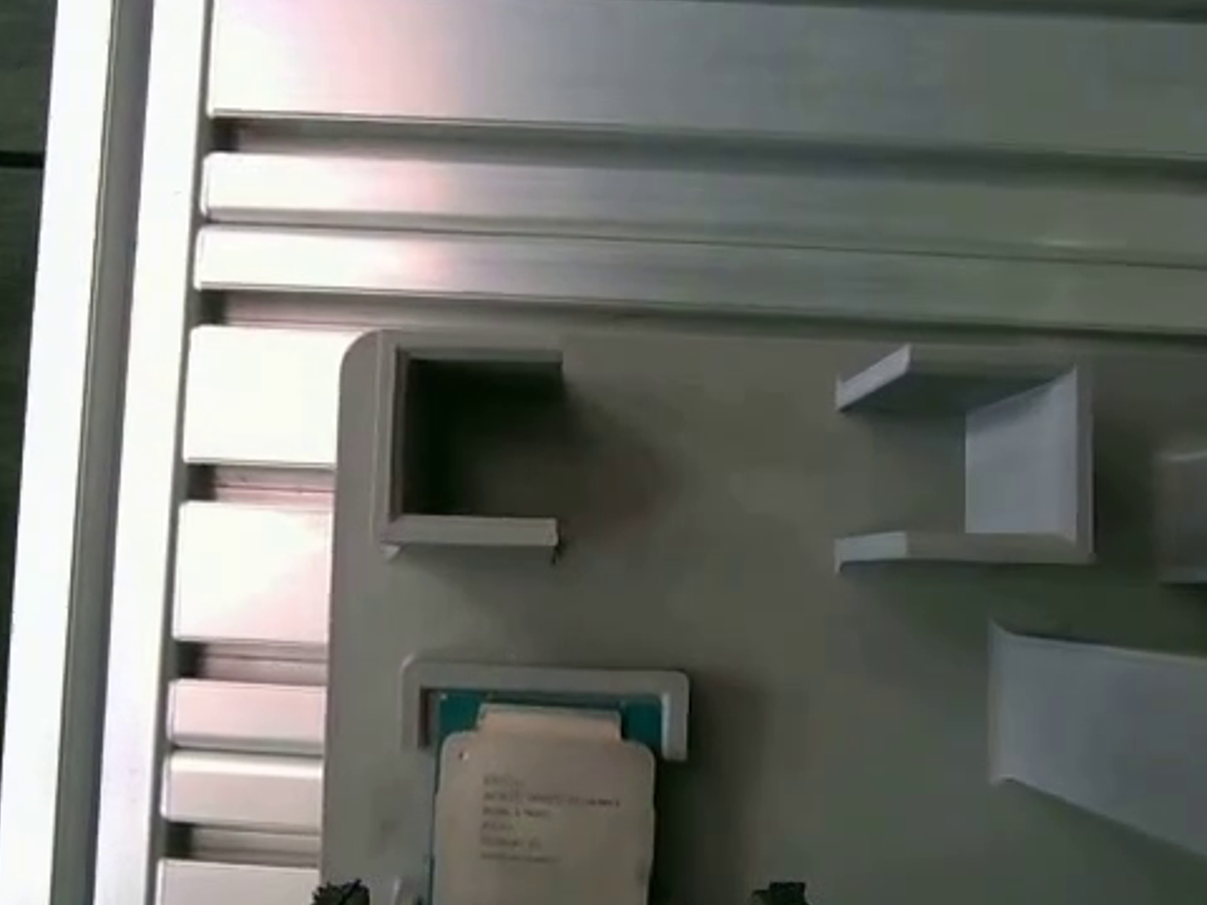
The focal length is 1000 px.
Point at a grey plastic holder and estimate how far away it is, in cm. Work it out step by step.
Position in the image: (1183, 750)
Opposite edges: (1139, 830), (1164, 653)
Size in the image = √((1164 - 1139)² + (830 - 653)²) = 179 px
Actual size ≈ 3.0 cm
Distance = focal length · actual size / size in the image = 1000 · 3.0 / 179 = 16.8 cm
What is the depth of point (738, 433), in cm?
21.4
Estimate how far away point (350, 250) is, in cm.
22.6
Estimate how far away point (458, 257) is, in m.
0.224
